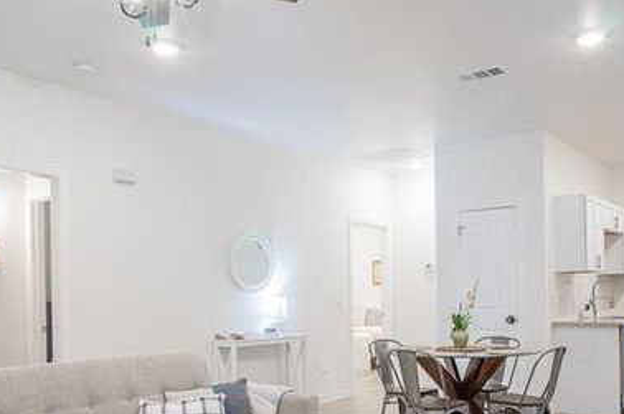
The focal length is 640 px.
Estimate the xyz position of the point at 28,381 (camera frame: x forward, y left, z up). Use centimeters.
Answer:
(307, 135, -86)

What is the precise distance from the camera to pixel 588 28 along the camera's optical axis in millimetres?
3886

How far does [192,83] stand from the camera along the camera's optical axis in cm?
499

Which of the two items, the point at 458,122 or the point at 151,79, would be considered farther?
the point at 458,122

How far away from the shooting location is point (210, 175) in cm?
607

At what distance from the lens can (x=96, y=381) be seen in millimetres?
3284

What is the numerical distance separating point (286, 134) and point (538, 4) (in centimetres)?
327

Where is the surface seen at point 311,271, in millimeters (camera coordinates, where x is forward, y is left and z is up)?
(6989, -10, -742)

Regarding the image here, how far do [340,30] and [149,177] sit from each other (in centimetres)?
235

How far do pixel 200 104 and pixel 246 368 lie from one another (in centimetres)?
250

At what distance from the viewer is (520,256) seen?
6.15 meters

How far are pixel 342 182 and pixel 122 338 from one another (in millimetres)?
3418

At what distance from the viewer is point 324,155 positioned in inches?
292

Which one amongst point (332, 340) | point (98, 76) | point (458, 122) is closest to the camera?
point (98, 76)

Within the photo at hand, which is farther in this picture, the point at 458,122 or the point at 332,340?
the point at 332,340

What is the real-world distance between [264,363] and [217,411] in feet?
10.1

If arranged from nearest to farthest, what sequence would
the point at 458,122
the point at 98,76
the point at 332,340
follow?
the point at 98,76
the point at 458,122
the point at 332,340

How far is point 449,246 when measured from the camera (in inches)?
261

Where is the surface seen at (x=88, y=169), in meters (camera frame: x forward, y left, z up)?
(5.14, 1.71, 0.25)

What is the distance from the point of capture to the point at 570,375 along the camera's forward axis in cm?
587

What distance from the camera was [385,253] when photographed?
8312 millimetres

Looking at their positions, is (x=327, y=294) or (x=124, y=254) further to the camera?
(x=327, y=294)

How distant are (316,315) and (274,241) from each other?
38.8 inches
